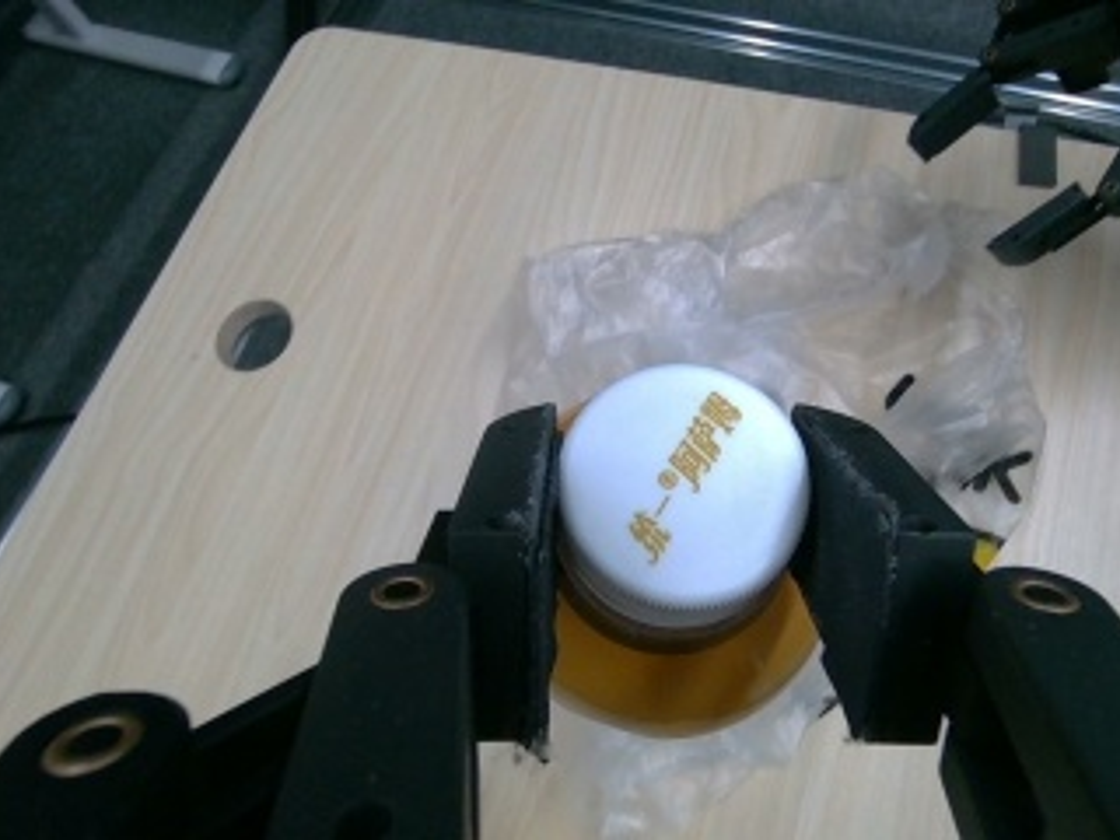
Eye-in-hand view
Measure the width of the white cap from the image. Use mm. ~30mm
